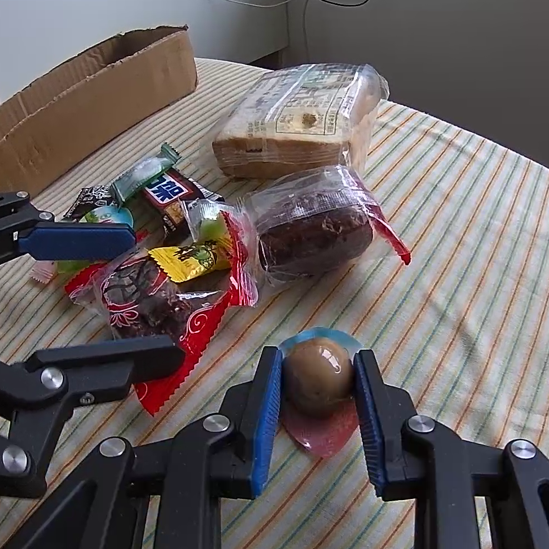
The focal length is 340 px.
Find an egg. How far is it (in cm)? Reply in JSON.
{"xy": [319, 373], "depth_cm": 11.1}
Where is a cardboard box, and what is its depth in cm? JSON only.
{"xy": [152, 70], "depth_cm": 22.6}
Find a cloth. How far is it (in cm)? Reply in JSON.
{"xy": [538, 315], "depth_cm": 13.9}
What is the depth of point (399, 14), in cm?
48.3
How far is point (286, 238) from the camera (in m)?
0.13
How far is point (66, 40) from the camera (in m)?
0.31
